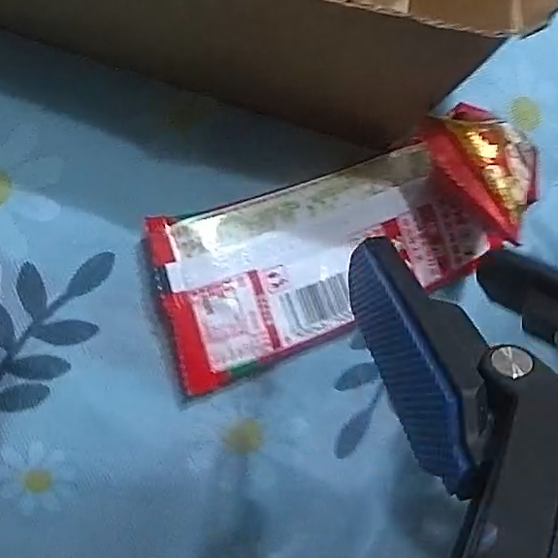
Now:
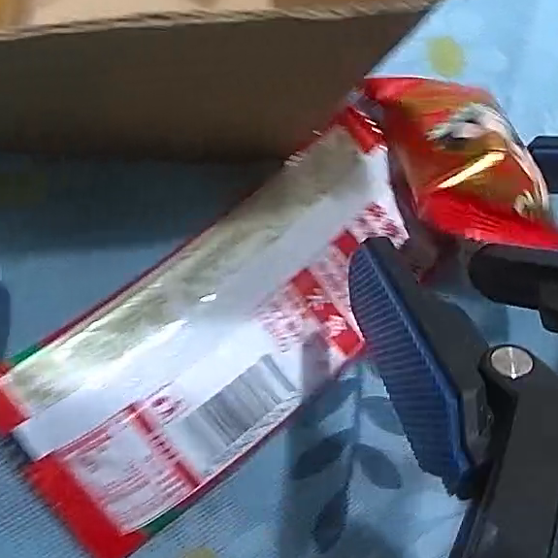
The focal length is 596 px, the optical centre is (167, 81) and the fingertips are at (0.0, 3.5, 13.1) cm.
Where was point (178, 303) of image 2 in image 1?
[303, 211]
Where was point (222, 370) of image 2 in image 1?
[320, 268]
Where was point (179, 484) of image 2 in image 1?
[266, 341]
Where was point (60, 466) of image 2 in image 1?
[188, 302]
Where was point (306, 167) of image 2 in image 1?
[405, 157]
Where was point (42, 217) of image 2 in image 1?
[207, 140]
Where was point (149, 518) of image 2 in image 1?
[237, 362]
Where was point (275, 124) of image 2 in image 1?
[393, 110]
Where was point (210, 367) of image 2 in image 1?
[312, 264]
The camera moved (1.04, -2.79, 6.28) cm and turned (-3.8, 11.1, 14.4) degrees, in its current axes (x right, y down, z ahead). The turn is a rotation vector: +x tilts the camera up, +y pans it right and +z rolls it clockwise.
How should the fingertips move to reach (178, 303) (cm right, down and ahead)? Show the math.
In image 1: (303, 211)
Lens distortion: small
With the camera's turn undone = (303, 211) rotated by (3.8, -11.1, -14.4) degrees = (207, 145)
Shift in y = 145 - 303 = -158 px
Pixels from centre = 145 - 81 = 64 px
Depth = (focal length * move down - pixels from centre * move ahead) / shift = (596 * (-2.79) - 64 * 6.28) / (-158) = (-1662.84 - 401.92) / (-158) = -2064.76 / (-158) = 13.1 cm
Right of the camera: about 0.3 cm
Down from the camera: about 5.1 cm
From the fingertips = (right, down, depth) - fingertips = (0.3, 5.1, 13.1) - (0.0, 3.5, 13.1) = (0.3, 1.6, 0.0) cm
Between the fingers? maybe
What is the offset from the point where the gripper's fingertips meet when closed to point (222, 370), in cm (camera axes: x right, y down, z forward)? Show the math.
In image 1: (320, 268)
Lens distortion: too large to triangulate
Depth by eye: about 13.2 cm
Right of the camera: about 1.3 cm
Down from the camera: about 7.0 cm
From the fingertips = (right, down, depth) - fingertips = (1.3, 7.0, 13.2) - (0.0, 3.5, 13.1) = (1.3, 3.5, 0.1) cm
Between the fingers? no
